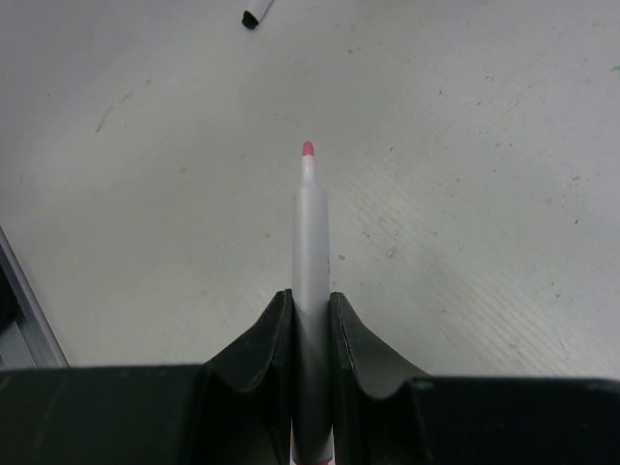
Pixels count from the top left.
From where this photo was taken, how far away is the spot at pixel <192, 245>?
27.0 cm
From where this photo was taken, how far away is the spot at pixel <212, 51>?
31.2 cm
From where this photo was taken, how far away is the spot at pixel <555, 174>?
21.6 cm
From where this photo was taken, how far away is the spot at pixel <394, 184>?
24.0 cm
From where this photo was taken, how far away is the spot at pixel <42, 86>?
36.0 cm
